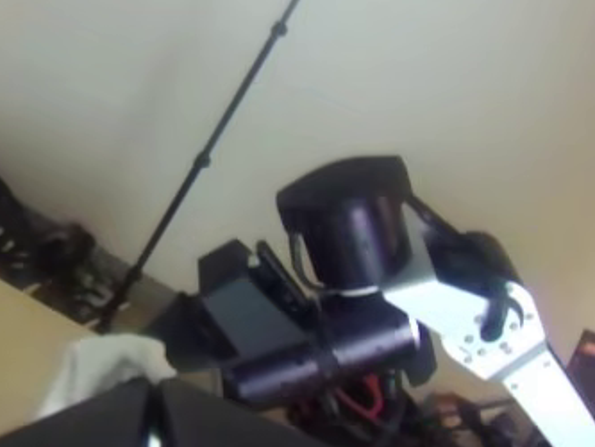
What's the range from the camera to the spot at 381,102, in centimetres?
172.9
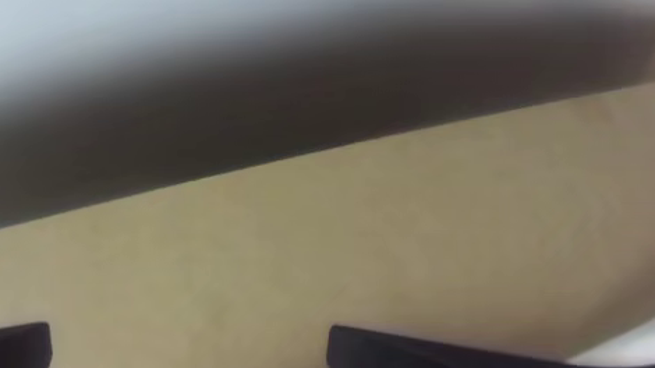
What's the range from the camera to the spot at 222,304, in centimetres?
20.3
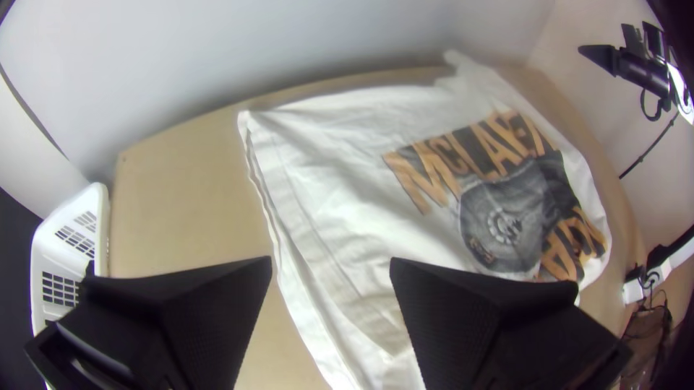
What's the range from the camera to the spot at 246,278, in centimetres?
8.5
